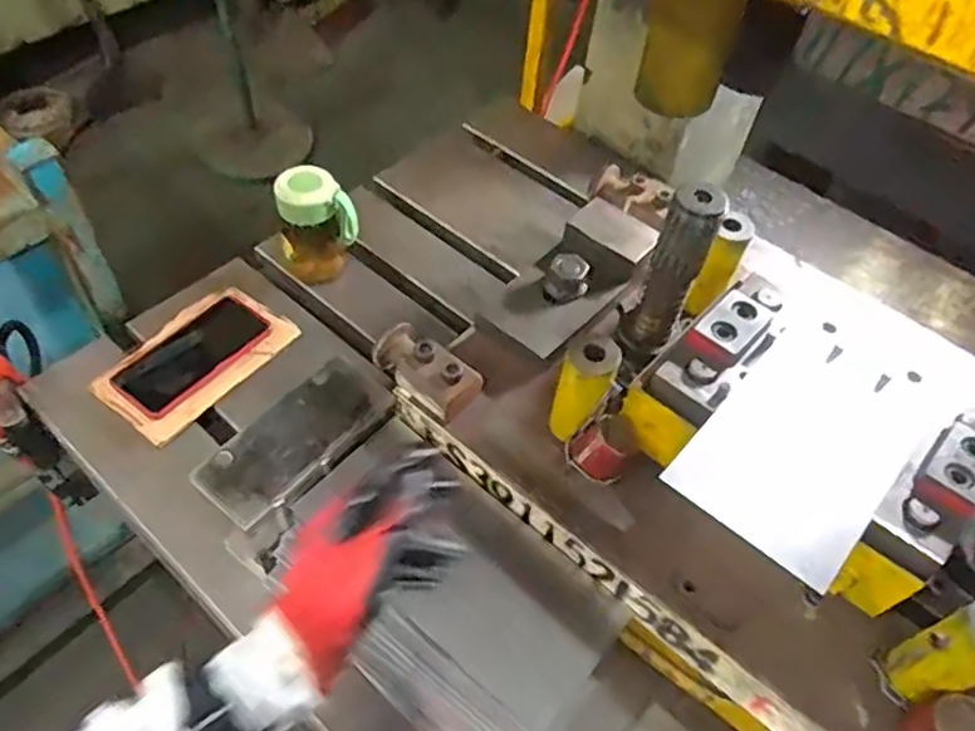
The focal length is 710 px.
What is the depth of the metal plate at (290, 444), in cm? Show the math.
Opposite edges: (217, 507), (372, 379)
Physical size: about 16.3 cm
Size in pixels = sqrt((372 - 217)^2 + (507 - 379)^2) = 201 px
Distance from the camera = focal length * physical size / size in pixels = 710 * 16.3 / 201 = 57.6 cm
